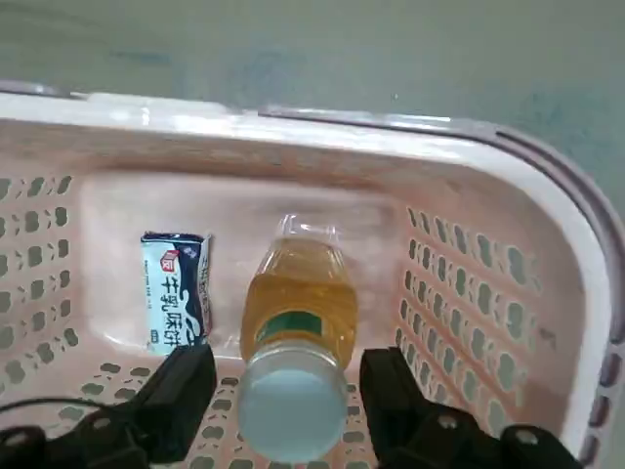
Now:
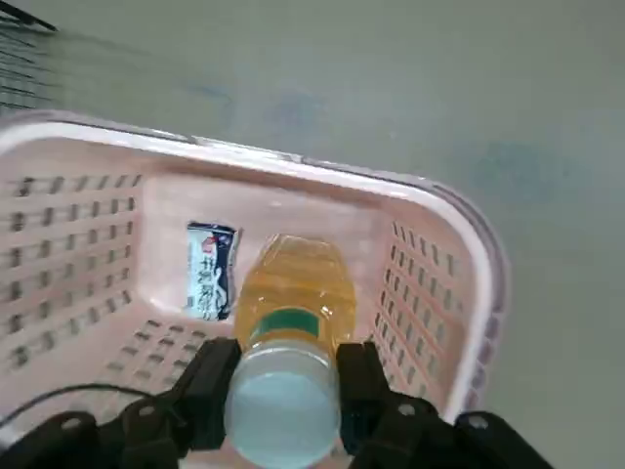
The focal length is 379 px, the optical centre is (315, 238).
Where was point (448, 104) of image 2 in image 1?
[465, 49]
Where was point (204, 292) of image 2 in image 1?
[171, 322]
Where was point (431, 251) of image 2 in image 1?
[475, 245]
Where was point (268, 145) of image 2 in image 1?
hidden
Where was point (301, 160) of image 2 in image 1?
[263, 111]
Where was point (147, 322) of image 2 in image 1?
[102, 367]
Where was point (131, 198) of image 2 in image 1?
[59, 210]
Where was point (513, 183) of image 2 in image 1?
[556, 145]
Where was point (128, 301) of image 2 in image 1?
[73, 343]
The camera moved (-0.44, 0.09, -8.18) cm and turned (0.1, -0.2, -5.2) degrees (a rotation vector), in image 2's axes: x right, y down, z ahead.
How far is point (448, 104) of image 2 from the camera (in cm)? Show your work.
In image 1: (465, 49)
Lens distortion: small
With the camera's turn undone = (465, 49) rotated by (-0.1, 0.2, 5.2) degrees = (483, 64)
Disparity in y = 64 - 104 = -40 px
Pixels from centre = 64 - 238 = -174 px
Depth = (focal length * move down - pixels from centre * move ahead) / disparity = (379 * 0.09 - (-174) * (-8.18)) / (-40) = (34.11 - 1423.32) / (-40) = -1389.21 / (-40) = 34.7 cm
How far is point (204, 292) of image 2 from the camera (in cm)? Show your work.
In image 1: (171, 322)
Lens distortion: small
With the camera's turn undone = (171, 322) rotated by (-0.1, 0.2, 5.2) degrees = (165, 309)
Disparity in x = 165 - 204 = -39 px
Pixels from centre = 165 - 315 = -150 px
Depth = (focal length * move right - pixels from centre * move ahead) / disparity = (379 * (-0.44) - (-150) * (-8.18)) / (-39) = (-166.76 - 1227) / (-39) = -1393.76 / (-39) = 35.7 cm
